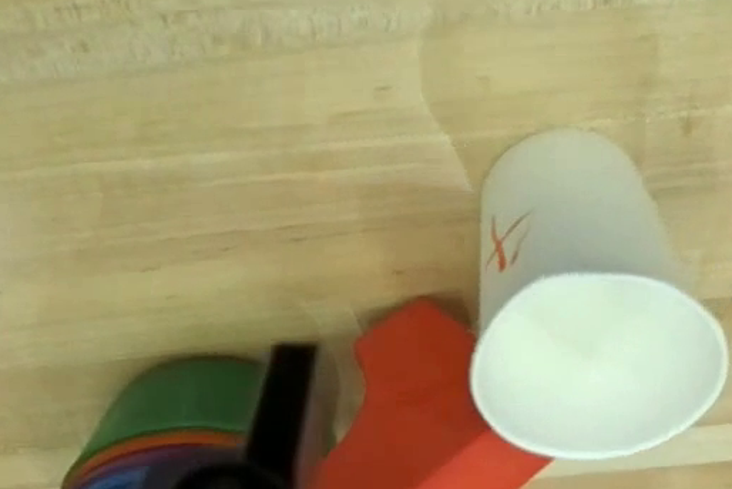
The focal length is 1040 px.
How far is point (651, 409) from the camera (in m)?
0.334
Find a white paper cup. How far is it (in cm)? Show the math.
Pixel: (598, 367)
Edge pixels: (494, 169), (642, 450)
Apparent size = √((642 - 494)² + (450 - 169)²) = 318 px
Actual size ≈ 10.5 cm
Depth = focal length · actual size / apparent size = 1040 · 10.5 / 318 = 34.3 cm
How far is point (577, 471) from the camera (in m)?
0.486
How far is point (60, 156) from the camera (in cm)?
35.8
